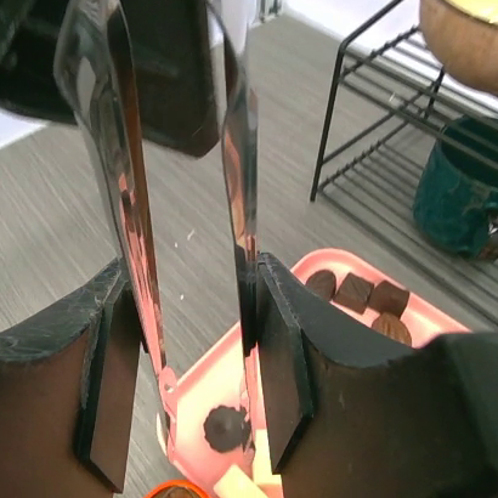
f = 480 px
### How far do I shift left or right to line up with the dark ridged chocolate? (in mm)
Looks like 14 millimeters to the right.

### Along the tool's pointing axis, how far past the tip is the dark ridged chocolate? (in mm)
8 millimeters ahead.

